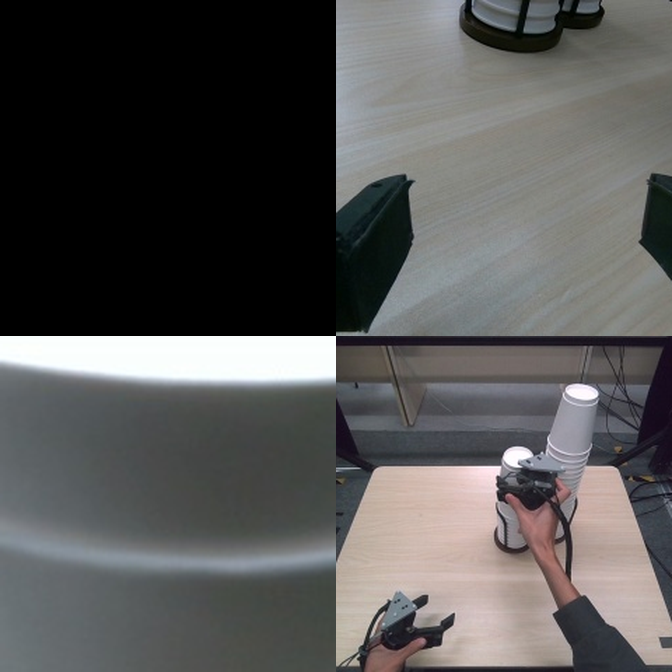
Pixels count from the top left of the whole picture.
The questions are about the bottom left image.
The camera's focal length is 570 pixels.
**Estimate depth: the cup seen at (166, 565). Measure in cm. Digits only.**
4.2

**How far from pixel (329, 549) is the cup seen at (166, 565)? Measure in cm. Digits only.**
1.3

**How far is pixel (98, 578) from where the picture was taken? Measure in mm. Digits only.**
42

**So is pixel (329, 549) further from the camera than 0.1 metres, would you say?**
No.

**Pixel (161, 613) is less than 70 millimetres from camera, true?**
Yes.

